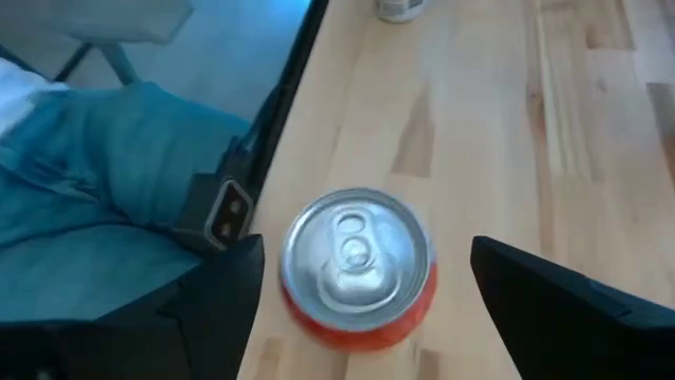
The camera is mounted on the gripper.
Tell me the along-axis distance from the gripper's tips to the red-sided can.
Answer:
0.4in
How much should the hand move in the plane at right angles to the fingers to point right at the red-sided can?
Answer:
left by 0.2in, then down by 0.6in
